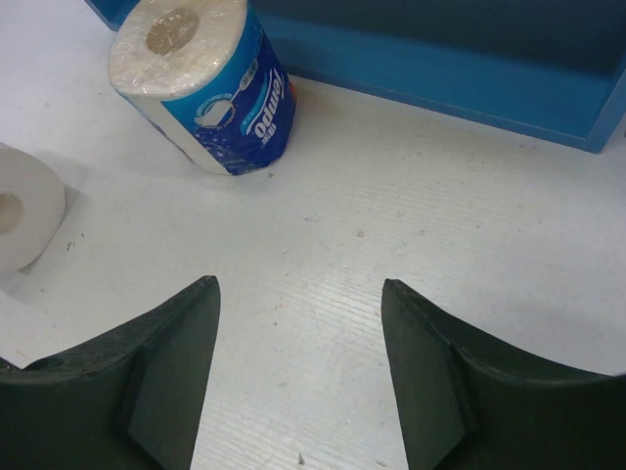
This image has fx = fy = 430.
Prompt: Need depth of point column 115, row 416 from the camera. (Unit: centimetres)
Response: 6.8 cm

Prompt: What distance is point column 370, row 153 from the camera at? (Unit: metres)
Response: 0.335 m

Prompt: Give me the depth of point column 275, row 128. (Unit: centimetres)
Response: 33.2 cm

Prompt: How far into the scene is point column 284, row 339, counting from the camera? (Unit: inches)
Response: 11.8 in

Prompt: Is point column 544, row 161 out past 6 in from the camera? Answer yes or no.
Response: yes

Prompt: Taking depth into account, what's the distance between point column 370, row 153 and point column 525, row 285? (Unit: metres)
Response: 0.147 m

